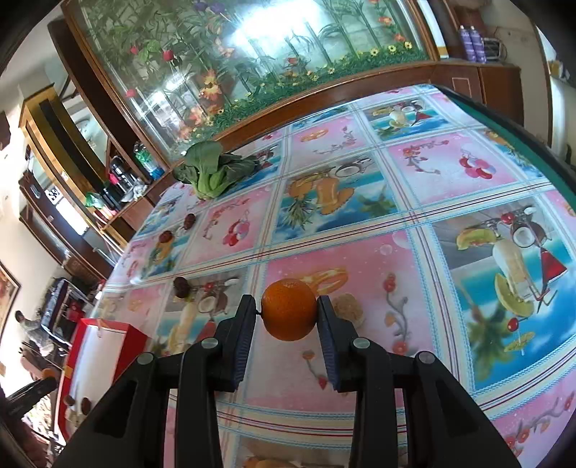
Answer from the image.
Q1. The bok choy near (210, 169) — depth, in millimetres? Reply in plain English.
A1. Seen from the camera, the bok choy near (210, 169) lies at a depth of 346 millimetres.

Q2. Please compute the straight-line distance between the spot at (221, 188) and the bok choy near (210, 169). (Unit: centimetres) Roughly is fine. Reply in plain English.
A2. Taking depth into account, the spot at (221, 188) and the bok choy near (210, 169) are 4 centimetres apart.

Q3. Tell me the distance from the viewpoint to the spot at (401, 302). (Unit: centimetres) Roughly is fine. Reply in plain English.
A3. The spot at (401, 302) appears at a camera distance of 12 centimetres.

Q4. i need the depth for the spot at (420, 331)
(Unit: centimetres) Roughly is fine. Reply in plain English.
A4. From the lens, the spot at (420, 331) is about 11 centimetres away.

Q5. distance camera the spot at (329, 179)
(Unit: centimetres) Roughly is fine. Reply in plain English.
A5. Measured from the camera, the spot at (329, 179) is 25 centimetres away.

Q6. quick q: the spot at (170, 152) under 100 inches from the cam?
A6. Yes.

